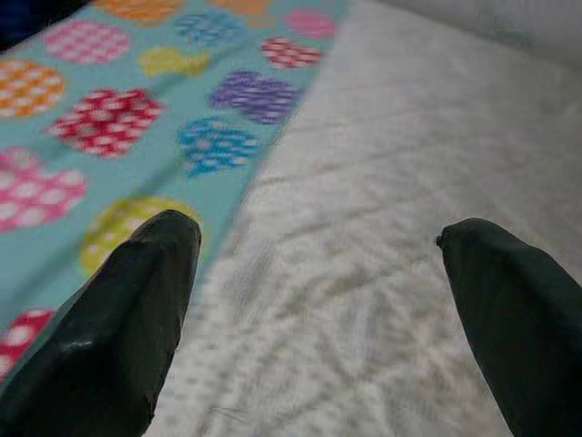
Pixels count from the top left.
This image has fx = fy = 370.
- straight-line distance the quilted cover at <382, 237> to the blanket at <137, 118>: 27.4 cm
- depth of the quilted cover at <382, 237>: 35.3 cm
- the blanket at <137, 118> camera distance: 37.8 cm
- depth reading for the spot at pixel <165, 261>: 7.3 cm
